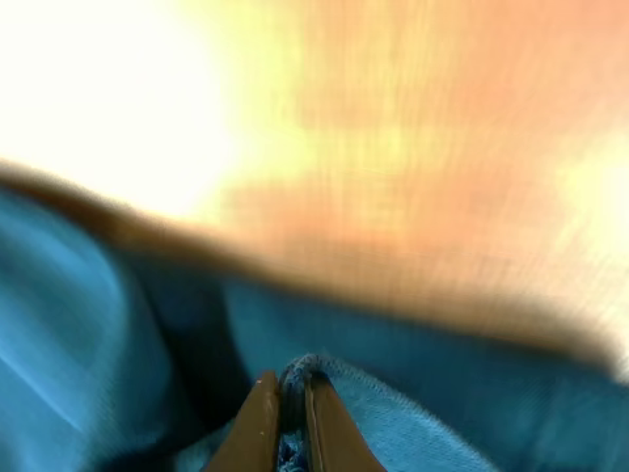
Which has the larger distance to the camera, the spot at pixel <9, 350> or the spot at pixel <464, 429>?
the spot at pixel <9, 350>
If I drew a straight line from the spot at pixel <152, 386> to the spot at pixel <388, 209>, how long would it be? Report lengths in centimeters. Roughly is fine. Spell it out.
twelve centimetres
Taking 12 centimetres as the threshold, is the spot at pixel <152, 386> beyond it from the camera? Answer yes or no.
yes
